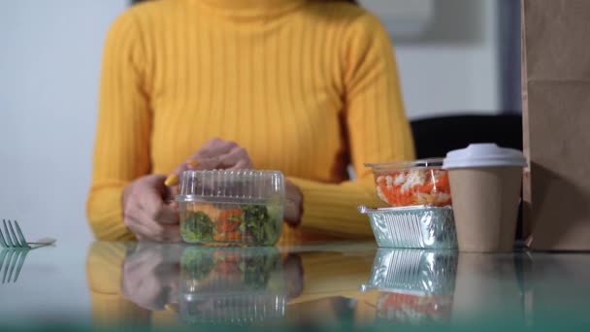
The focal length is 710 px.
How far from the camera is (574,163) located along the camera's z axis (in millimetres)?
667

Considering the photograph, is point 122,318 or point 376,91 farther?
point 376,91

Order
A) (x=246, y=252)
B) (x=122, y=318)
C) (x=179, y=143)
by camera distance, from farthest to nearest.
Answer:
1. (x=179, y=143)
2. (x=246, y=252)
3. (x=122, y=318)

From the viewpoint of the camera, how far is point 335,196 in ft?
3.74

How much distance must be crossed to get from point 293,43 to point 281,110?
15cm

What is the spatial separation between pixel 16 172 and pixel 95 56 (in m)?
0.48

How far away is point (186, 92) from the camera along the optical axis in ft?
4.42

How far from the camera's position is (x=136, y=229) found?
1.01 meters

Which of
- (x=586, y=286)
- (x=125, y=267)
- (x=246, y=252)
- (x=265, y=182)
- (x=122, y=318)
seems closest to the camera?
(x=122, y=318)

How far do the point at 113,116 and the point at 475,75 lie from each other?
5.16ft

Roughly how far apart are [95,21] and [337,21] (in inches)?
51.7

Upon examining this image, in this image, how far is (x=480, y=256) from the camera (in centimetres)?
60

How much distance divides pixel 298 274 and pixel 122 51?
977mm

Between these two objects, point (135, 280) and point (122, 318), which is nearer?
point (122, 318)

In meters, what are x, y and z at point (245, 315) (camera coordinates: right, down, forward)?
(-0.02, 0.06, 0.29)

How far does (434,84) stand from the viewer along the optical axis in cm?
251

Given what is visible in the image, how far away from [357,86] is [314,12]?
191 millimetres

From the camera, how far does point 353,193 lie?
1181mm

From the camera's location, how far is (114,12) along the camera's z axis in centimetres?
244

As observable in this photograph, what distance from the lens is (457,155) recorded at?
646mm

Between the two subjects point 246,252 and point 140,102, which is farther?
point 140,102

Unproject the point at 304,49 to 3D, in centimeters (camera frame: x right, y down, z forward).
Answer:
(2, -23, 139)

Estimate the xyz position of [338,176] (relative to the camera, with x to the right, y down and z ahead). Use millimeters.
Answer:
(84, 20, 1379)
